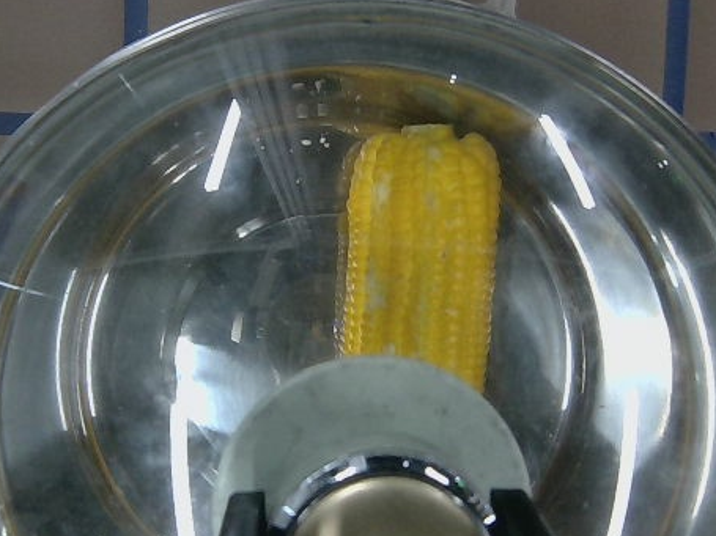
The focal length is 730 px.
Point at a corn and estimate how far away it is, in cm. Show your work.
Pixel: (425, 187)
Edges: (342, 248), (492, 260)
Size in pixels = sqrt((492 - 342)**2 + (260 - 248)**2) = 150 px
Actual size ~ 5.0 cm
Depth = focal length * actual size / size in pixels = 730 * 5.0 / 150 = 24.3 cm
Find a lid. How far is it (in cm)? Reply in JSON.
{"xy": [128, 283], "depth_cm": 26.2}
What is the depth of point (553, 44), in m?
0.192
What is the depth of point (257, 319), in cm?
28.6
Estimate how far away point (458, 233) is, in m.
0.229
